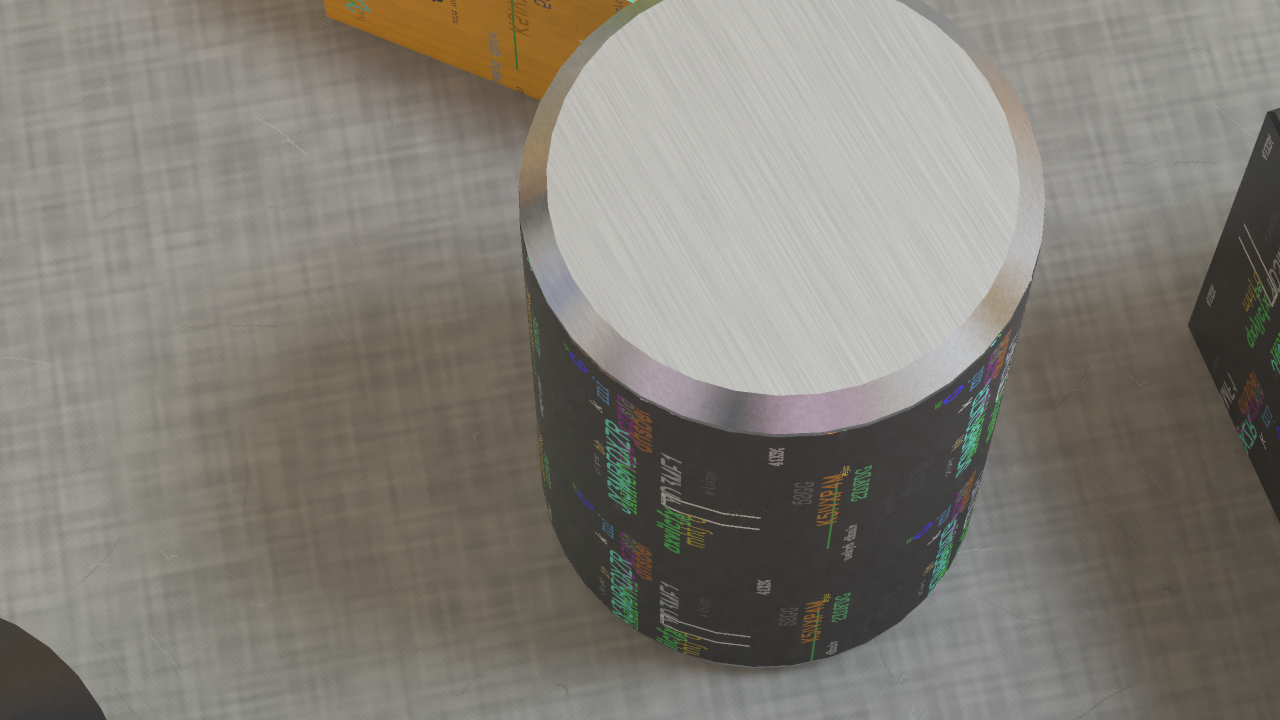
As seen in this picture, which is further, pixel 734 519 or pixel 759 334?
pixel 734 519

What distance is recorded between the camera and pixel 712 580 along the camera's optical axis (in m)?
0.492

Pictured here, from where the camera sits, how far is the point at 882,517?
0.474 meters

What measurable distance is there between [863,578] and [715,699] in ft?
0.151

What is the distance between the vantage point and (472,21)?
55.9 cm

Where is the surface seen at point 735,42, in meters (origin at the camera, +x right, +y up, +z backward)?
(0.014, 0.045, -0.455)

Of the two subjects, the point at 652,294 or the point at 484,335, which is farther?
the point at 484,335

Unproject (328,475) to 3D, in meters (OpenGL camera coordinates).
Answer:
(-0.053, -0.020, -0.547)

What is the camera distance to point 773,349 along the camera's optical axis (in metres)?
0.435

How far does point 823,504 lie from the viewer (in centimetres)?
46.1

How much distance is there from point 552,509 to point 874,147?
4.27 inches

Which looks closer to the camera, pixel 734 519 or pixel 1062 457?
pixel 734 519

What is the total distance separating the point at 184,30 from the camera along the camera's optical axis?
58.1 cm

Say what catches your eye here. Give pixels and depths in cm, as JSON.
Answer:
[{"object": "can", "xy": [772, 312], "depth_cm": 43.8}]

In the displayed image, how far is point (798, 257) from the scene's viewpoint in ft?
1.447

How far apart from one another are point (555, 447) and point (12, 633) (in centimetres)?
9.8

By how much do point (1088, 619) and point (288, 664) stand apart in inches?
5.27

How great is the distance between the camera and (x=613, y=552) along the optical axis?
1.653ft
